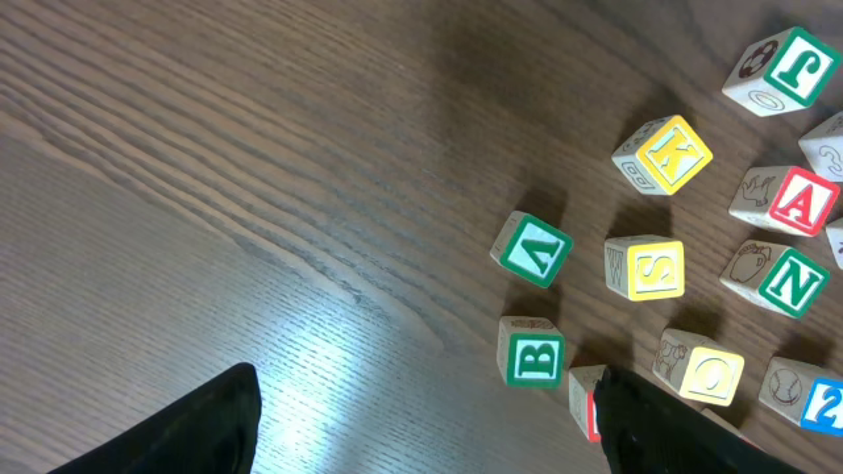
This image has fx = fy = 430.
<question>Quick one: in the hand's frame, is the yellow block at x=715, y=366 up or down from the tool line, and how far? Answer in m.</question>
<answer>down: 0.093</answer>
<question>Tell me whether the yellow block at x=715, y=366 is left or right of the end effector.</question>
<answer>right</answer>
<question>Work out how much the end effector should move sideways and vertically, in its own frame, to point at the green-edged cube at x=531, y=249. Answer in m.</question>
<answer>right: 0.056 and down: 0.031</answer>
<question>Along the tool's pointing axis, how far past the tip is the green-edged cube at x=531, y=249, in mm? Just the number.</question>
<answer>127</answer>
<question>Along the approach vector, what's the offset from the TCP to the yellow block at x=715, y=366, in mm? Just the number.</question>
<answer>106</answer>
